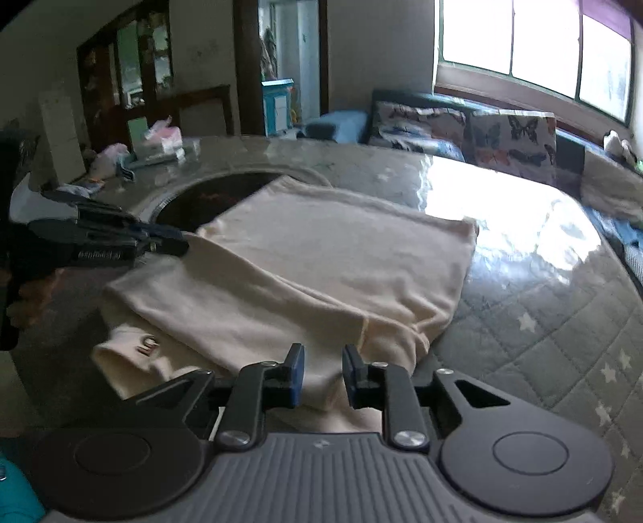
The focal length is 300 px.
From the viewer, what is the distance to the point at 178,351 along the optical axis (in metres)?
0.187

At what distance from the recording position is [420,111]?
164.4 centimetres

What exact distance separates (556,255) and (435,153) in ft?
4.837

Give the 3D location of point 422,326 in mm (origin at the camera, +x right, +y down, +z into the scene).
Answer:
(71, 33, 204)

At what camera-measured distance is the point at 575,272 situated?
0.274m

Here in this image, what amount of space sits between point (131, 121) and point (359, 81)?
9.567 feet

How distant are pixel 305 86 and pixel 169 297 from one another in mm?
4542

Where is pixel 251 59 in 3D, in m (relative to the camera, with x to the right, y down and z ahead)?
(-0.634, -1.957, 2.063)

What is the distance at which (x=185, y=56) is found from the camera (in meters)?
2.093

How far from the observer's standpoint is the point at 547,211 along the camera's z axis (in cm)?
40.1

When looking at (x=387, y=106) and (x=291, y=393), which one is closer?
(x=291, y=393)

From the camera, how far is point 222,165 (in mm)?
543

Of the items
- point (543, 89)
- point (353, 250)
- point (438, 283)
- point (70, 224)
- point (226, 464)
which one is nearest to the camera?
point (226, 464)

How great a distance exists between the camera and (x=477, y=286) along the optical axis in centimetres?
25.8

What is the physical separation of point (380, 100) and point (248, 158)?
5.508ft

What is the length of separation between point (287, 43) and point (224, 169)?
163.72 inches

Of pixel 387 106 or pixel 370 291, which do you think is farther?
pixel 387 106

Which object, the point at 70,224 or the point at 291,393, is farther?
the point at 70,224

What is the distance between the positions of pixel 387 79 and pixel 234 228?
2072 millimetres

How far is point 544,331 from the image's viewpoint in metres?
0.210

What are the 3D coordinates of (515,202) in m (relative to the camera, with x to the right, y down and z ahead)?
(0.327, -0.133, 0.419)

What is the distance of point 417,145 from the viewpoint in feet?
5.115

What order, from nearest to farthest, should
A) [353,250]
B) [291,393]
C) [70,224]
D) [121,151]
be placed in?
[291,393] < [70,224] < [353,250] < [121,151]
